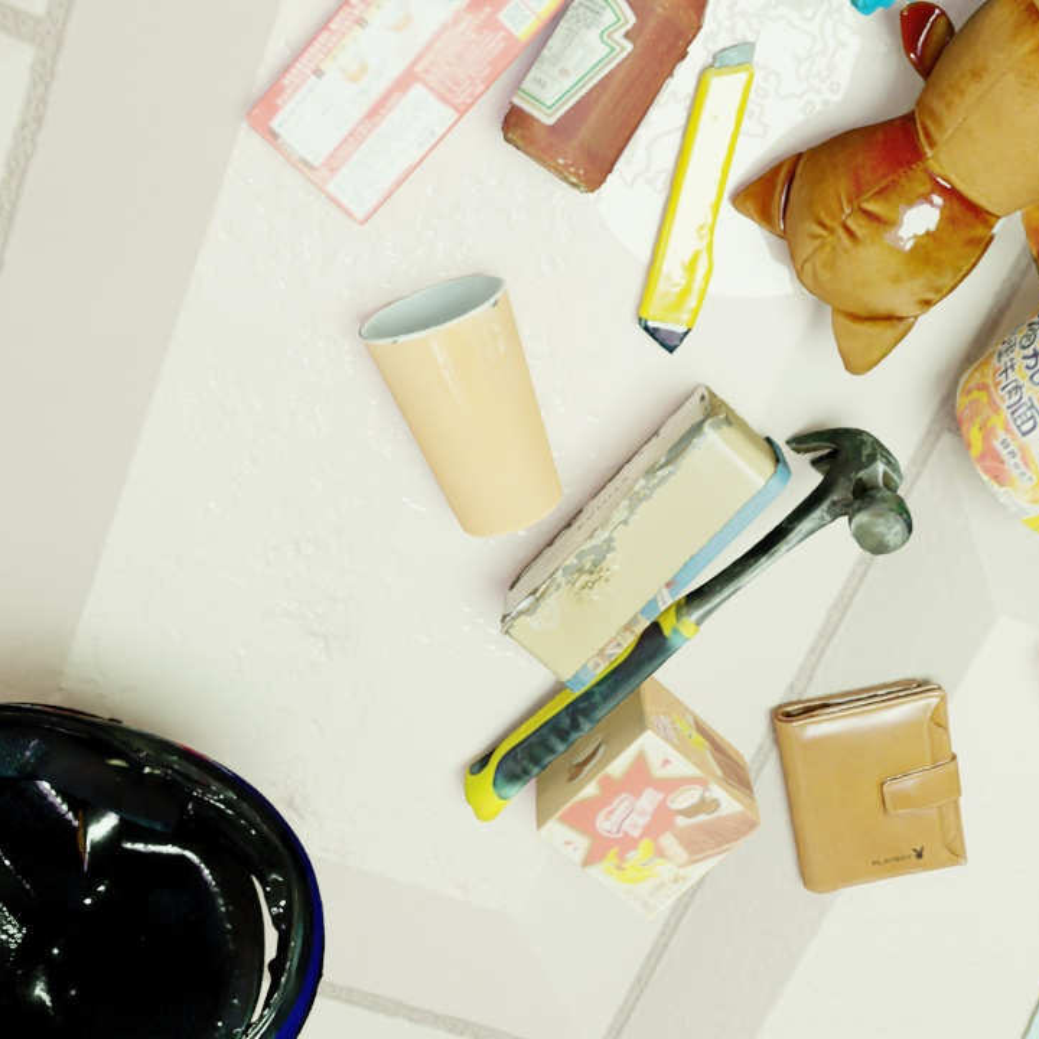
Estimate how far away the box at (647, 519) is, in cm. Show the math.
Edge pixels: (751, 428), (532, 657)
True span across the view ≈ 17.1 cm
Span in the image = sqrt((751 - 532)^2 + (657 - 428)^2) = 317 px
Focal length ≈ 1320 px
Distance = focal length * true span / span in the image = 1320 * 17.1 / 317 = 71.2 cm
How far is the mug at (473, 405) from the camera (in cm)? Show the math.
Edge pixels: (425, 288), (506, 534)
True span across the view ≈ 13.6 cm
Span in the image = sqrt((506 - 425)^2 + (534 - 288)^2) = 259 px
Distance = focal length * true span / span in the image = 1320 * 13.6 / 259 = 69.3 cm
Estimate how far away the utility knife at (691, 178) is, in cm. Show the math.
Edge pixels: (736, 44), (663, 348)
True span across the view ≈ 16.3 cm
Span in the image = sqrt((736 - 663)^2 + (348 - 44)^2) = 313 px
Distance = focal length * true span / span in the image = 1320 * 16.3 / 313 = 68.7 cm
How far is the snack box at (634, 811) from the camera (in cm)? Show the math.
Edge pixels: (574, 863), (720, 734)
True span across the view ≈ 11.5 cm
Span in the image = sqrt((720 - 574)^2 + (863 - 734)^2) = 195 px
Distance = focal length * true span / span in the image = 1320 * 11.5 / 195 = 77.8 cm
